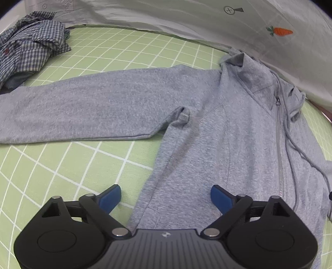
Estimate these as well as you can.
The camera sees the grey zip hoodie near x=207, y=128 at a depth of 19.2 cm.
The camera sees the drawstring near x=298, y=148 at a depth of 20.9 cm.
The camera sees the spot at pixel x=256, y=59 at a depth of 32.2 cm.
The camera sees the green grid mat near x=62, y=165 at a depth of 15.7 cm.
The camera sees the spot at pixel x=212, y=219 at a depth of 14.5 cm.
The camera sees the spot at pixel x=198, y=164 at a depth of 16.9 cm.
